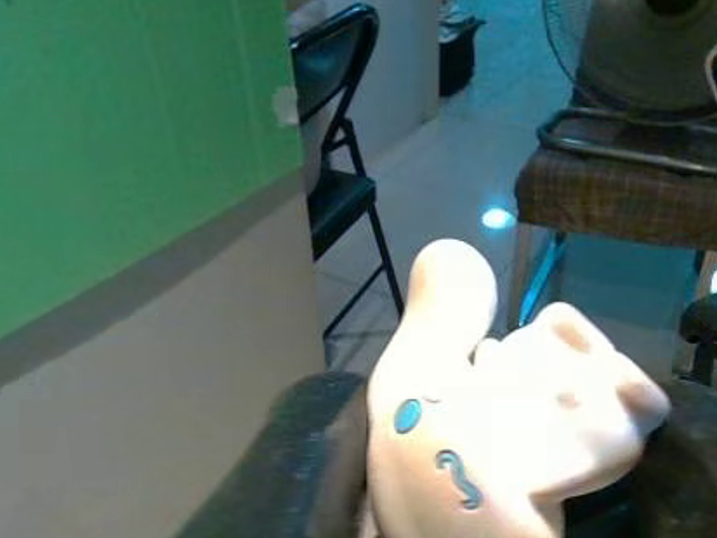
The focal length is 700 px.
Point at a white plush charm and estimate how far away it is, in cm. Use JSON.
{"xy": [492, 431], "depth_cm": 8.4}
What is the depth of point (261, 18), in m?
0.72
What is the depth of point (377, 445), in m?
0.08
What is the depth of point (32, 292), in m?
0.59
